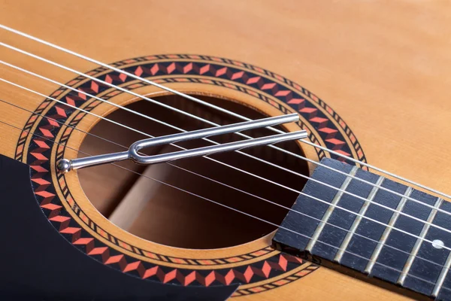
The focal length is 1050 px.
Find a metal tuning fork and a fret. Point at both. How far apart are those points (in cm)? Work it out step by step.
Metal tuning fork: pixel (189, 135), depth ≈ 48.8 cm
Fret: pixel (407, 244), depth ≈ 46.2 cm
Gap in the image plane ≈ 10.8 cm
Depth gap = 48.8 - 46.2 = 2.6 cm
Straight-line distance = sqrt(gap in the image plane^2 + depth gap^2) = sqrt(10.8^2 + 2.6^2) = 11.1 cm
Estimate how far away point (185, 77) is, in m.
0.54
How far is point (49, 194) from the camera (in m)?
0.48
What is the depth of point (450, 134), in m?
0.52
